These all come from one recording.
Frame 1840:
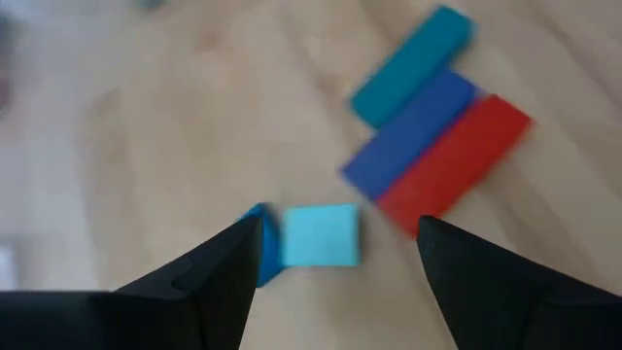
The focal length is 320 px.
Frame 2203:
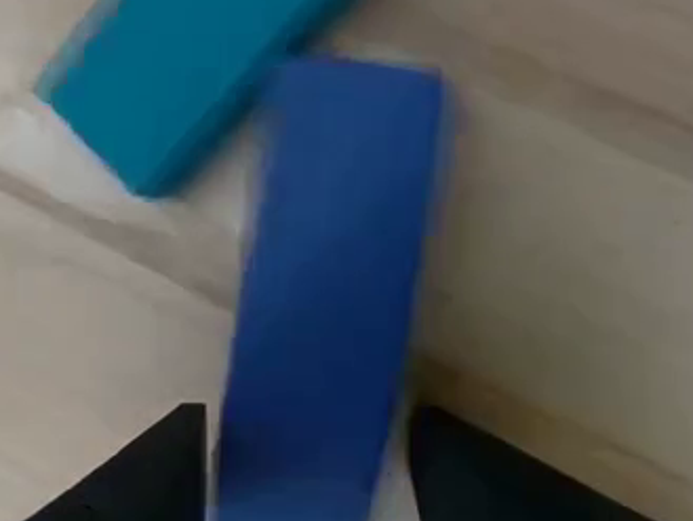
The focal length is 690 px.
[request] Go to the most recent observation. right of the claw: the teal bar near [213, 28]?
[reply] No
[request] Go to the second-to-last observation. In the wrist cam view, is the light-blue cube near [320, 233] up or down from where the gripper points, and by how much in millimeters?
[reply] 20 millimetres down
